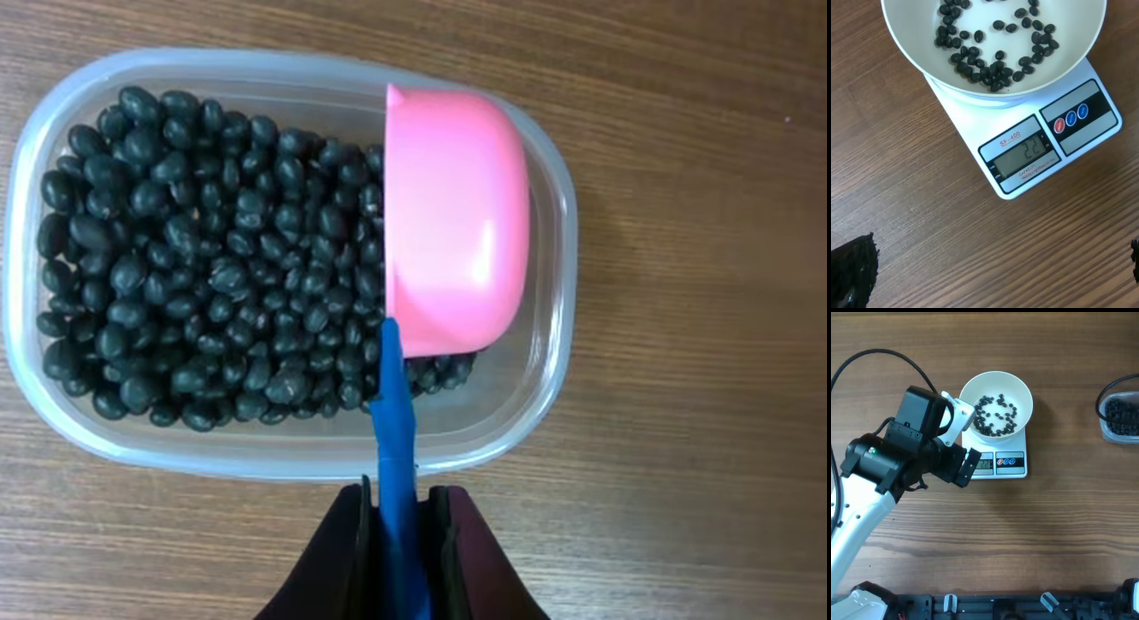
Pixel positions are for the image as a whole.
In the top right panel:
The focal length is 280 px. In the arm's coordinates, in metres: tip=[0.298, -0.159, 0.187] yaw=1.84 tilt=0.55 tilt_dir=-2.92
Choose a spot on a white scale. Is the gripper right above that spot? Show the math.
White scale: at (1042, 146)
Spot straight below the gripper: (1005, 205)
Offset right in the image ≈ 0.037 m
Offset up in the image ≈ 0.060 m
Image right, in the arm's axes = (cos(yaw), sin(yaw)) = (cos(1.84), sin(1.84)) = (-0.266, 0.964)
Image up, in the arm's axes = (-sin(yaw), cos(yaw)) = (-0.964, -0.266)
Move = offset right * image right + offset up * image up = 0.037 * (-0.266, 0.964) + 0.060 * (-0.964, -0.266) = (-0.068, 0.020) m
Target = tip + move = (0.298, -0.159) + (-0.068, 0.020) = (0.230, -0.139) m
Length of the move = sqrt((-0.068)^2 + 0.020^2) = 0.071 m
Lined up (within 0.02 m)? 0.071 >= 0.02, so no
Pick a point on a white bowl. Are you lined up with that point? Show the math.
White bowl: at (994, 51)
Spot straight below the gripper: (1005, 205)
Offset right in the image ≈ -0.012 m
Offset up in the image ≈ 0.148 m
Image right, in the arm's axes = (cos(yaw), sin(yaw)) = (cos(1.84), sin(1.84)) = (-0.266, 0.964)
Image up, in the arm's axes = (-sin(yaw), cos(yaw)) = (-0.964, -0.266)
Move = offset right * image right + offset up * image up = -0.012 * (-0.266, 0.964) + 0.148 * (-0.964, -0.266) = (-0.139, -0.051) m
Target = tip + move = (0.298, -0.159) + (-0.139, -0.051) = (0.159, -0.210) m
Length of the move = sqrt((-0.139)^2 + (-0.051)^2) = 0.148 m
Lined up (within 0.02 m)? 0.148 >= 0.02, so no
